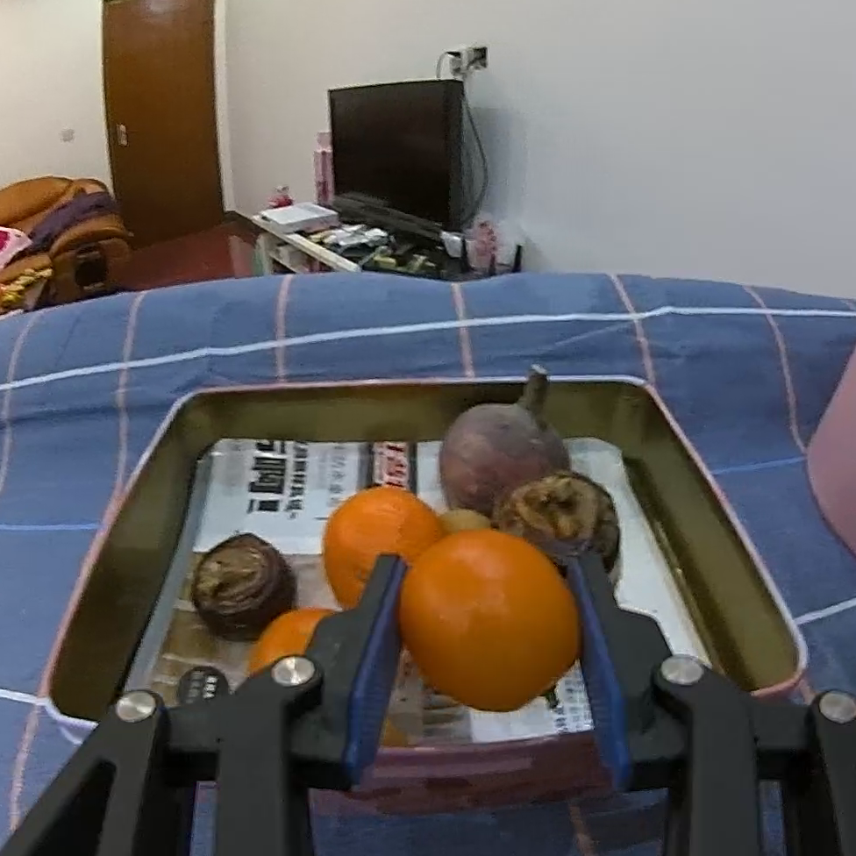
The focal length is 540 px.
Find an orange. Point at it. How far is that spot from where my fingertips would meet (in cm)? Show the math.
Where the fingertips would meet: pixel (485, 575), depth ≈ 13.1 cm
Orange: pixel (489, 621), depth ≈ 9.3 cm
Ahead = object depth - fingertip depth = 9.3 - 13.1 = -3.8 cm
Right of the fingertips ≈ 0.1 cm
Down from the fingertips ≈ -0.1 cm
Distance = sqrt(ahead^2 + right^2 + down^2) = sqrt((-3.8)^2 + 0.1^2 + (-0.1)^2) = 3.8 cm
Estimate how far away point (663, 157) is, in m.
1.006
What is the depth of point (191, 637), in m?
0.160
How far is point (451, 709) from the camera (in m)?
0.149
